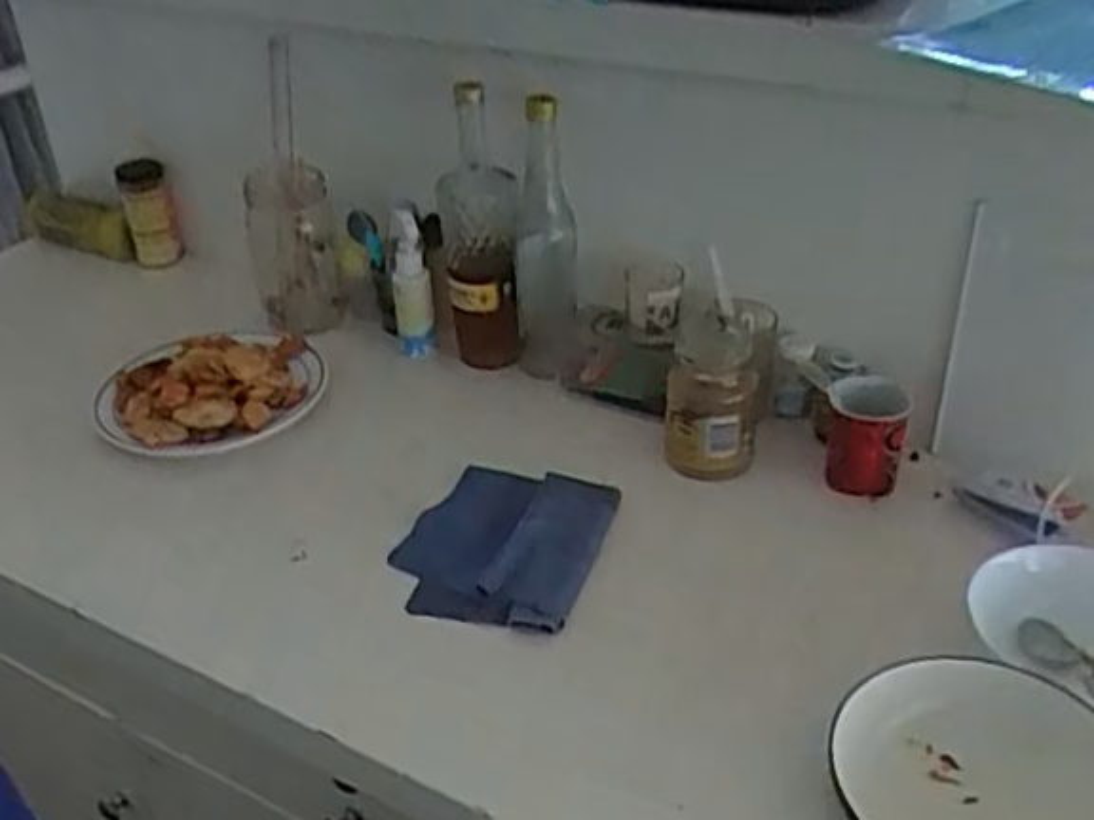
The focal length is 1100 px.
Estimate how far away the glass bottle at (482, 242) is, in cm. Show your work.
Edges: (476, 81), (476, 368)
Physical size: about 26.5 cm
Apparent size = 368 - 81 = 287 px
Depth = focal length * physical size / apparent size = 1100 * 26.5 / 287 = 101.6 cm
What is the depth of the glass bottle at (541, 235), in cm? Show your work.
Edges: (545, 92), (545, 379)
Physical size: about 26.2 cm
Apparent size = 379 - 92 = 287 px
Depth = focal length * physical size / apparent size = 1100 * 26.2 / 287 = 100.4 cm
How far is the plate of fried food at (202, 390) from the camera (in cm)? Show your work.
Edges: (92, 412), (328, 376)
Physical size: about 22.5 cm
Apparent size = sqrt((328 - 92)^2 + (412 - 376)^2) = 239 px
Depth = focal length * physical size / apparent size = 1100 * 22.5 / 239 = 103.6 cm
